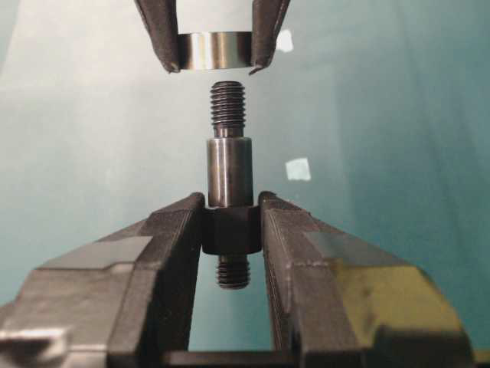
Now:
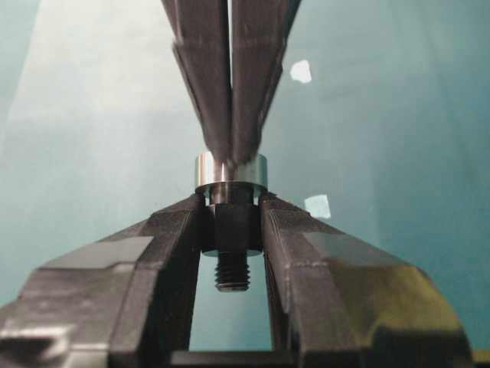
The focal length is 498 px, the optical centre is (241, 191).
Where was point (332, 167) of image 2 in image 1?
[313, 133]
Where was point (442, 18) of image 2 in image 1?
out of view
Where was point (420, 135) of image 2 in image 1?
[397, 101]
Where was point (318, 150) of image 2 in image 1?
[300, 117]
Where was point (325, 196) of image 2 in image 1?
[305, 160]
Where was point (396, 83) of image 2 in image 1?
[376, 51]
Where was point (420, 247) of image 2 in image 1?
[395, 207]
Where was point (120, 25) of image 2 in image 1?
out of view
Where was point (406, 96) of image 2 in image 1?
[385, 64]
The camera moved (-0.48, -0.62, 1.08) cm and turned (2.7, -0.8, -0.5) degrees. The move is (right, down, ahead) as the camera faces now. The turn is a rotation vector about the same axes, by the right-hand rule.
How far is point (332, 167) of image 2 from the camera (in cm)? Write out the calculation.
Match in image 1: (313, 133)
Lens distortion: small
With the camera's turn undone = (313, 133) rotated by (-2.7, 0.8, 0.5) degrees = (320, 157)
Parallax in x = 320 - 332 = -12 px
Pixels from centre = 320 - 241 = 79 px
Depth = (focal length * move right - pixels from centre * move ahead) / parallax = (498 * (-0.48) - 79 * 1.08) / (-12) = (-239.04 - 85.32) / (-12) = -324.36 / (-12) = 27.0 cm
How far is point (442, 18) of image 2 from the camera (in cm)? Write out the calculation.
Match in image 1: out of view, so can't triangulate
Estimated depth: about 30.0 cm
